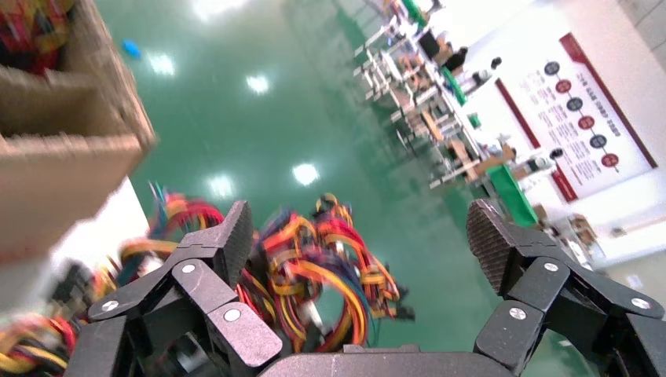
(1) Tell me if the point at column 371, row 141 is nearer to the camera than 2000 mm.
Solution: Nope
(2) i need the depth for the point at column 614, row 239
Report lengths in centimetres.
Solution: 600.0 cm
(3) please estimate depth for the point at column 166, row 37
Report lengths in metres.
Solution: 1.892 m
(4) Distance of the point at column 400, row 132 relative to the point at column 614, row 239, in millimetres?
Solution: 4775 mm
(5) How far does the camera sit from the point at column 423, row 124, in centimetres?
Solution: 411.2 cm
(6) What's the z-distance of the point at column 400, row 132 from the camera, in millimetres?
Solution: 4200 mm
